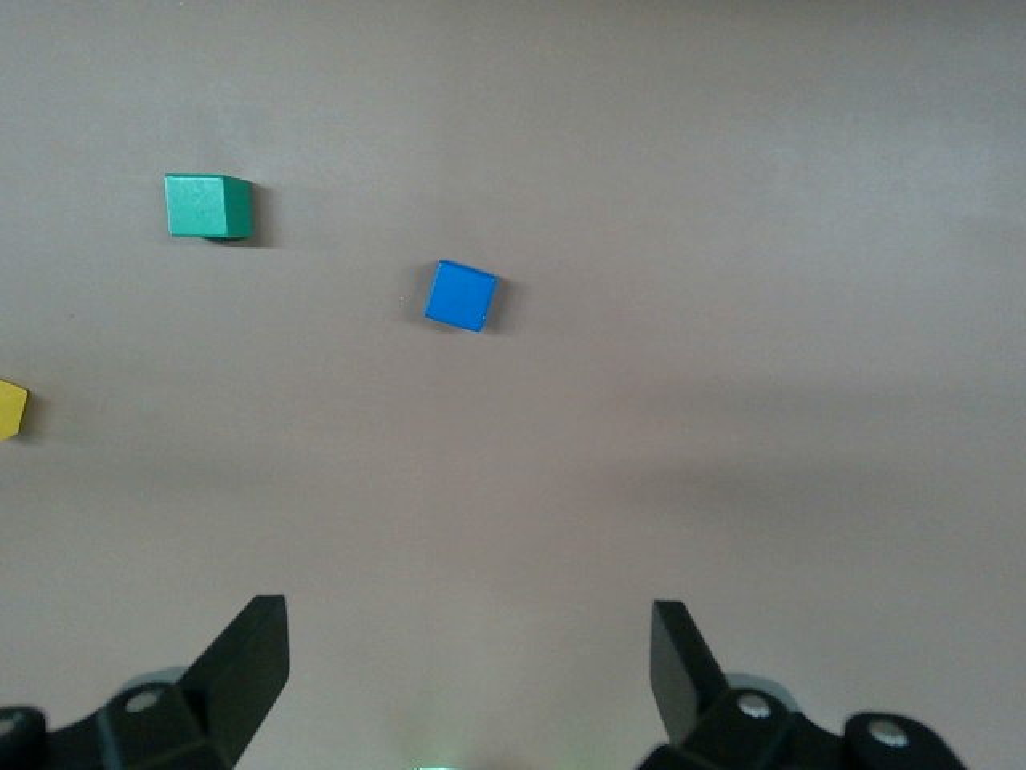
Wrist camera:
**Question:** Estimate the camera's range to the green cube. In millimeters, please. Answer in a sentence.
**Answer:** I'd say 499 mm.

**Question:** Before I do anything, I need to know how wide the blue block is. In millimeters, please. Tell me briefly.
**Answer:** 57 mm or so.

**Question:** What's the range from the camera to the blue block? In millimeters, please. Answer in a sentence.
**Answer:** It's roughly 526 mm from the lens.

